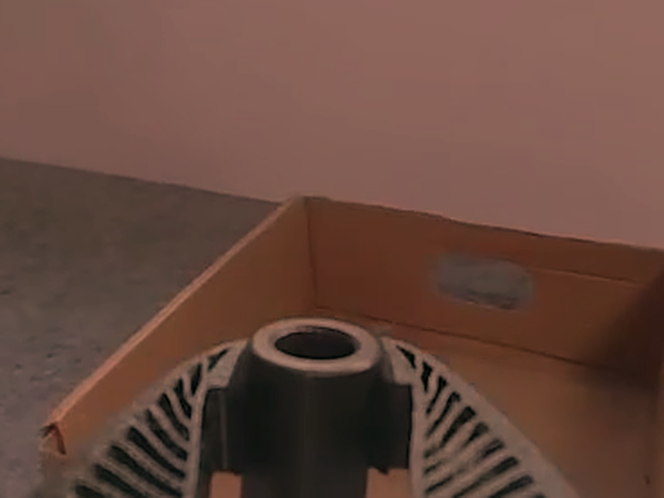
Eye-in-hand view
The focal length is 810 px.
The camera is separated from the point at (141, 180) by 59cm.
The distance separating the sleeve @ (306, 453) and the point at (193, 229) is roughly 42cm.
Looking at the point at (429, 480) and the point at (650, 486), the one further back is the point at (650, 486).
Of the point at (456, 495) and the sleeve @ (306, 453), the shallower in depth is the point at (456, 495).
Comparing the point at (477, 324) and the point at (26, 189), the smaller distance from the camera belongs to the point at (477, 324).
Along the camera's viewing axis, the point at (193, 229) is 52cm out.
